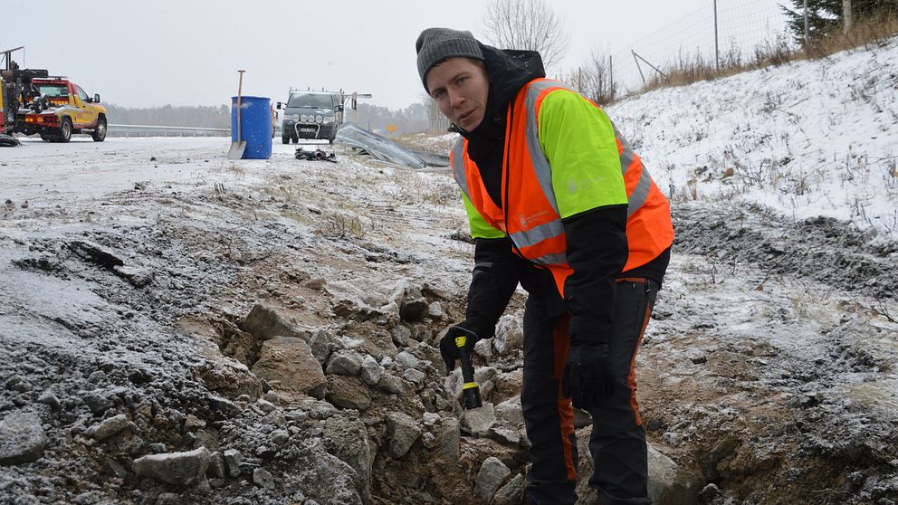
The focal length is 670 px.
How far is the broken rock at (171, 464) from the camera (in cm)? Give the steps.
Edges: (133, 471), (211, 459)
True size ≈ 24.5 cm
Apparent size = √((211 - 133)² + (471 - 459)²) = 79 px
Distance from the camera = focal length · true size / apparent size = 670 · 24.5 / 79 = 207.8 cm
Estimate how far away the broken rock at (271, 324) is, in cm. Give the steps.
Edges: (250, 309), (307, 339)
True size ≈ 30.6 cm
Apparent size = √((307 - 250)² + (339 - 309)²) = 64 px
Distance from the camera = focal length · true size / apparent size = 670 · 30.6 / 64 = 320.3 cm
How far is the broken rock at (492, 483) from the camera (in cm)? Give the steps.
Edges: (503, 462), (477, 496)
True size ≈ 17.3 cm
Apparent size = √((503 - 477)² + (496 - 462)²) = 43 px
Distance from the camera = focal length · true size / apparent size = 670 · 17.3 / 43 = 269.6 cm
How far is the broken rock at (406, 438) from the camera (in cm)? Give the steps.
Edges: (397, 411), (397, 458)
True size ≈ 19.9 cm
Apparent size = 458 - 411 = 47 px
Distance from the camera = focal length · true size / apparent size = 670 · 19.9 / 47 = 283.7 cm
